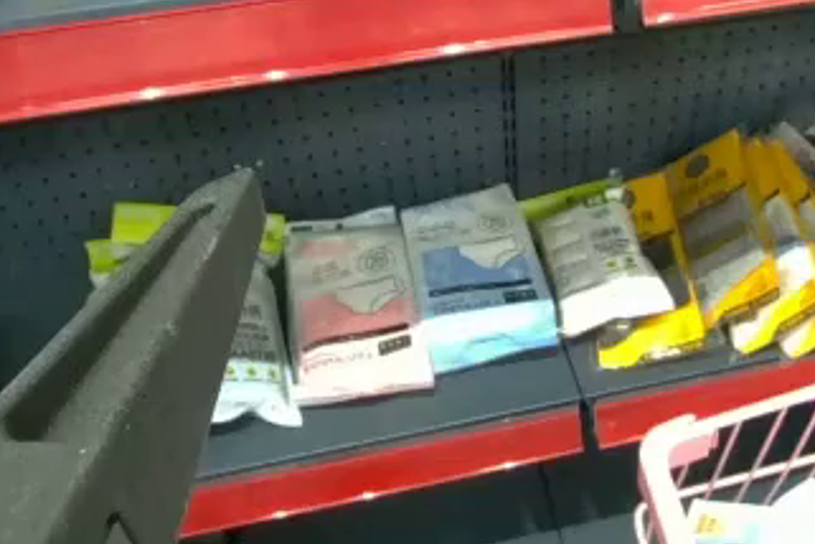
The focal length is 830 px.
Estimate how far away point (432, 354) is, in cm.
72.1
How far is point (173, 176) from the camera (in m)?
0.820
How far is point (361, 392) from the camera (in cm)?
70.5
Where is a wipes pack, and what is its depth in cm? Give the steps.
Location: (483, 291)
Opposite edges: (417, 293), (540, 262)
Size in the image = sqrt((540 - 417)^2 + (293 - 262)^2) = 127 px
True size: about 11.6 cm
Depth = focal length * true size / size in the image = 830 * 11.6 / 127 = 75.8 cm
